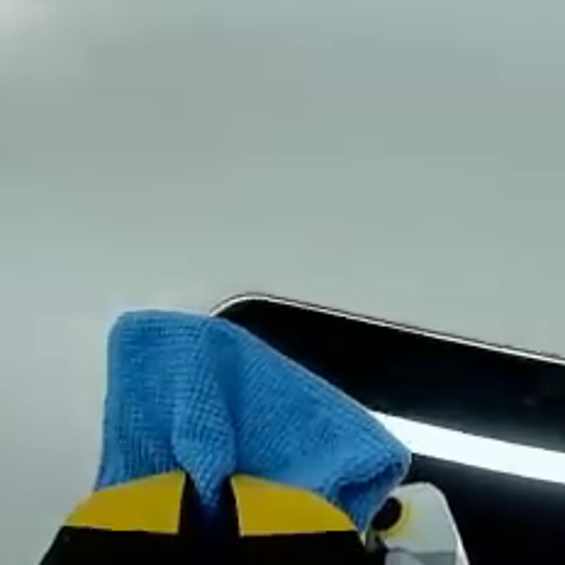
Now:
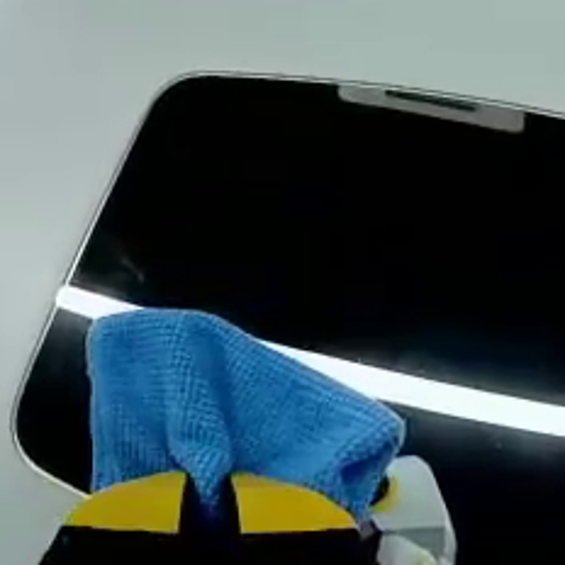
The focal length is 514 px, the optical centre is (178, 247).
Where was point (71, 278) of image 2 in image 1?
hidden
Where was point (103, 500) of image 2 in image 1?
on the gripper
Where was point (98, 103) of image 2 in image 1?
[131, 308]
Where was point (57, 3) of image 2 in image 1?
[73, 120]
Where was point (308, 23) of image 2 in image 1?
[412, 214]
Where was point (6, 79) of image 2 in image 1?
[10, 232]
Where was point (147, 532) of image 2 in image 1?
on the gripper
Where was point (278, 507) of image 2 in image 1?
on the gripper
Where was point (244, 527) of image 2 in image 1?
on the gripper
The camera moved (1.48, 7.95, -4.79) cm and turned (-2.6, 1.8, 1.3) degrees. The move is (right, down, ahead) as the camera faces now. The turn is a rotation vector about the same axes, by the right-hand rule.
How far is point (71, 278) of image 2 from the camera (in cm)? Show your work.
In image 1: hidden, so can't triangulate
Estimated depth ≈ 18.2 cm
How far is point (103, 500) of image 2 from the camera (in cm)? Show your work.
In image 1: it moves with the camera, so can't triangulate
Estimated depth ≈ 9.2 cm
